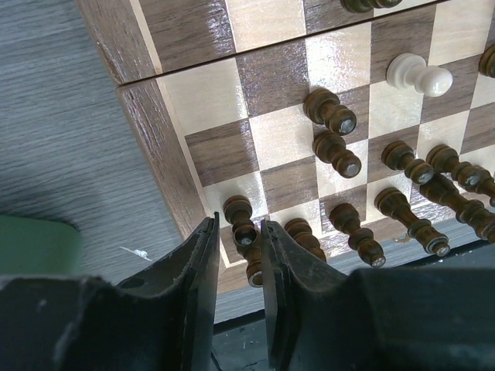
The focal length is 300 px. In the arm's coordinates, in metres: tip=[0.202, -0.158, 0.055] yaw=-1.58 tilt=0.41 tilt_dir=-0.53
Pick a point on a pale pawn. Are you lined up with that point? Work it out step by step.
Pale pawn: pixel (407, 71)
Spot straight below the gripper: (238, 215)
Offset right in the image ≈ 0.076 m
Offset up in the image ≈ 0.069 m
Image right, in the arm's axes = (cos(yaw), sin(yaw)) = (cos(-1.58), sin(-1.58)) = (-0.009, -1.000)
Image up, in the arm's axes = (-sin(yaw), cos(yaw)) = (1.000, -0.009)
Move = offset right × image right + offset up × image up = 0.076 × (-0.009, -1.000) + 0.069 × (1.000, -0.009) = (0.068, -0.077) m
Goal = tip + move = (0.202, -0.158) + (0.068, -0.077) = (0.270, -0.235) m
Length of the move = √(0.068² + (-0.077)²) = 0.103 m
Lined up (within 0.02 m)? 0.103 ≥ 0.02, so no
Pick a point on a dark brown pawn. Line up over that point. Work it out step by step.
Dark brown pawn: pixel (344, 216)
Spot straight below the gripper: (238, 215)
Offset right in the image ≈ 0.064 m
Offset up in the image ≈ -0.012 m
Image right, in the arm's axes = (cos(yaw), sin(yaw)) = (cos(-1.58), sin(-1.58)) = (-0.009, -1.000)
Image up, in the arm's axes = (-sin(yaw), cos(yaw)) = (1.000, -0.009)
Move = offset right × image right + offset up × image up = 0.064 × (-0.009, -1.000) + (-0.012) × (1.000, -0.009) = (-0.013, -0.064) m
Goal = tip + move = (0.202, -0.158) + (-0.013, -0.064) = (0.189, -0.222) m
Length of the move = √((-0.013)² + (-0.064)²) = 0.065 m
Lined up before moving (within 0.02 m)? 0.065 ≥ 0.02, so no
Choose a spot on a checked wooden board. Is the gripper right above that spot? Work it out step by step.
Checked wooden board: pixel (222, 127)
Spot straight below the gripper: (238, 215)
Offset right in the image ≈ -0.005 m
Offset up in the image ≈ 0.044 m
Image right, in the arm's axes = (cos(yaw), sin(yaw)) = (cos(-1.58), sin(-1.58)) = (-0.009, -1.000)
Image up, in the arm's axes = (-sin(yaw), cos(yaw)) = (1.000, -0.009)
Move = offset right × image right + offset up × image up = -0.005 × (-0.009, -1.000) + 0.044 × (1.000, -0.009) = (0.044, 0.005) m
Goal = tip + move = (0.202, -0.158) + (0.044, 0.005) = (0.246, -0.153) m
Length of the move = √(0.044² + 0.005²) = 0.044 m
Lined up (within 0.02 m)? 0.044 ≥ 0.02, so no
